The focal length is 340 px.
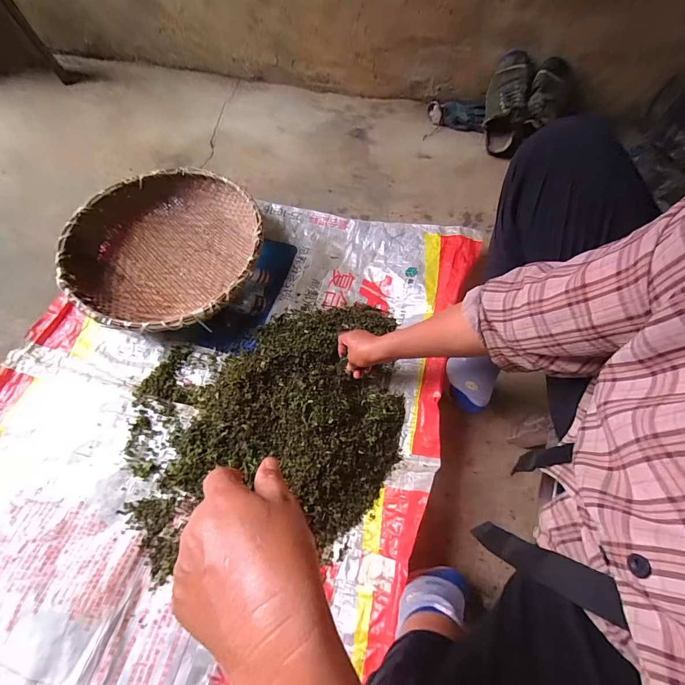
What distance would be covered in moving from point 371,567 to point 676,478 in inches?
19.20

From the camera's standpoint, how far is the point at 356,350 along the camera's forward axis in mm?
618

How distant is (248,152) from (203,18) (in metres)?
0.44

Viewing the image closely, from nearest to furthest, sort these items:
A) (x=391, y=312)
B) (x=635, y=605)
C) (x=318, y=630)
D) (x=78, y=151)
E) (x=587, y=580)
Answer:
(x=318, y=630)
(x=635, y=605)
(x=587, y=580)
(x=391, y=312)
(x=78, y=151)

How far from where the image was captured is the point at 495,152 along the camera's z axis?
101.5 cm

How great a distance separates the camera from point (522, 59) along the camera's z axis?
95.9 cm

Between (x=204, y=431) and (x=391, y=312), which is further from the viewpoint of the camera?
(x=391, y=312)

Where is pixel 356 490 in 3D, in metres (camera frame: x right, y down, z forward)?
(0.025, 0.272, 0.632)

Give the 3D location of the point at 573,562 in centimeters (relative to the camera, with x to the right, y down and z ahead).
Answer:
(20.4, 19.5, 30.4)

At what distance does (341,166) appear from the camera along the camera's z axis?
3.379 ft

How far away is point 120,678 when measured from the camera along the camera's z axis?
53.7 cm

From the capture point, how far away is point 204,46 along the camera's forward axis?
1.09 m

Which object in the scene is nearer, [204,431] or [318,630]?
[318,630]

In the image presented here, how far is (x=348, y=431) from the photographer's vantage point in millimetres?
651

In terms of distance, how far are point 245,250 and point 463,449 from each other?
0.68 m

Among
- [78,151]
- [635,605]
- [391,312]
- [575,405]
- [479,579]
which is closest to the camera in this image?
[635,605]

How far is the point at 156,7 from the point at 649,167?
1475mm

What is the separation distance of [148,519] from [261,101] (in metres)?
1.24

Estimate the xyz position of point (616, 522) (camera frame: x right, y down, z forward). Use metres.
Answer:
(0.178, 0.117, 0.223)

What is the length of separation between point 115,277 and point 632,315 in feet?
3.22

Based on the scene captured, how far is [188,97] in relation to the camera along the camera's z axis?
1.20 metres

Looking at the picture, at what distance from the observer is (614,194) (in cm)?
43.5
